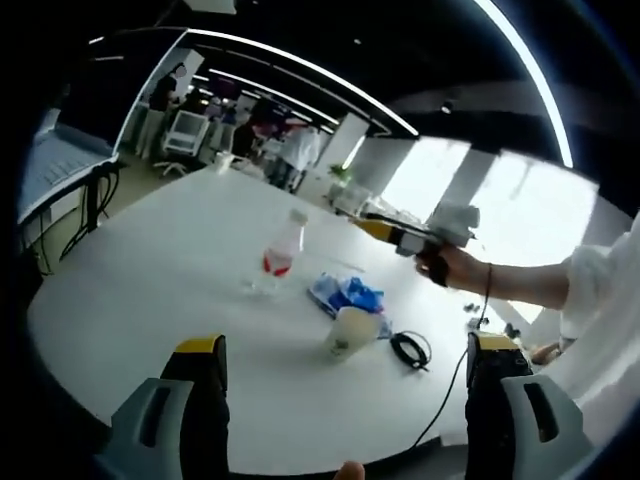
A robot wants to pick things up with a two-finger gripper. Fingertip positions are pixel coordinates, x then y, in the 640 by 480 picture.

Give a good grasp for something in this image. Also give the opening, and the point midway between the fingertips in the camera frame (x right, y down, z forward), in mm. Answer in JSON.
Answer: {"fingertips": [[330, 315], [371, 348]], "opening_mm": 90, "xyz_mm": [17, 142, 336]}

